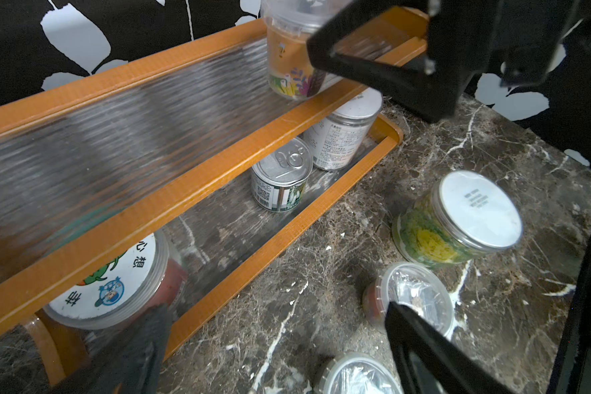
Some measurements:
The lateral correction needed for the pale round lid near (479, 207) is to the right.
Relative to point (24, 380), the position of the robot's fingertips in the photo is higher.
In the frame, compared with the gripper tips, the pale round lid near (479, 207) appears higher.
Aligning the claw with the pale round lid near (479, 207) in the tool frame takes 209 millimetres right and 36 millimetres down.
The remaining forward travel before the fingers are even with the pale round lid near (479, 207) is 137 millimetres.
